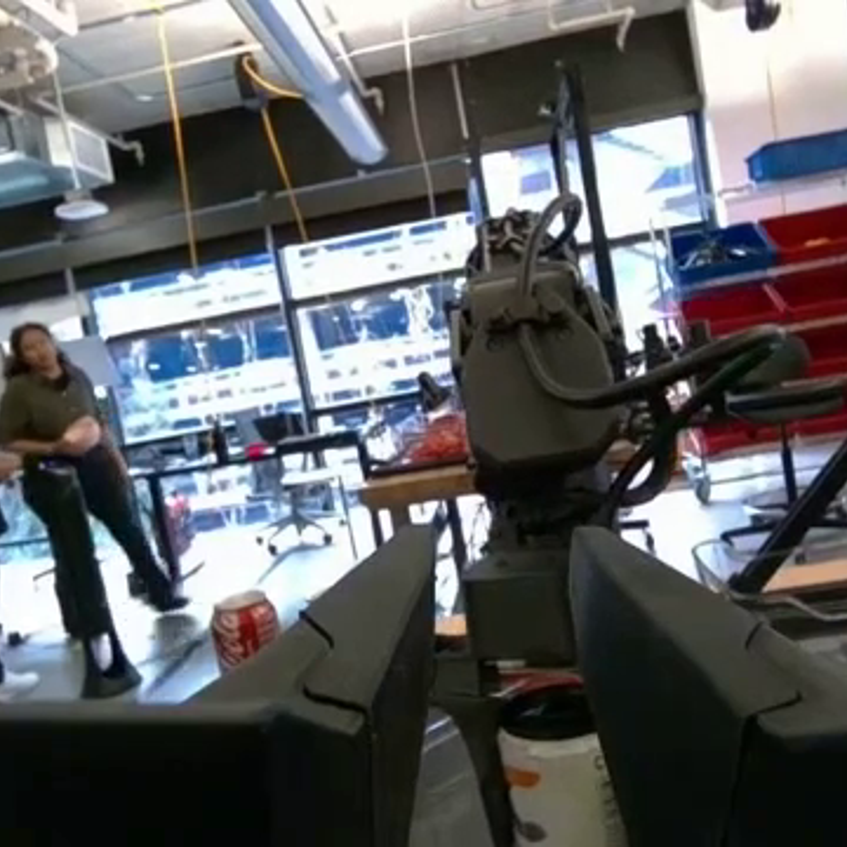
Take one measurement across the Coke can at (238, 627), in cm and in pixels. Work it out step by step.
Actual size ≈ 6.4 cm
Edges: (215, 642), (271, 607)
Apparent size = √((271 − 215)² + (642 − 607)²) = 66 px
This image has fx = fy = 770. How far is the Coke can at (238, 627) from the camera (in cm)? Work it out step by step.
Depth = focal length × actual size ÷ apparent size = 770 × 6.4 ÷ 66 = 74.7 cm
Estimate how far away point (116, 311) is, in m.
5.117
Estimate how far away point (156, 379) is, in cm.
511.2
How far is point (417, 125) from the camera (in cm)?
480.6
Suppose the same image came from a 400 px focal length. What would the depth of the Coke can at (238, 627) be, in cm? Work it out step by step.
Depth = focal length × actual size ÷ apparent size = 400 × 6.4 ÷ 66 = 38.8 cm
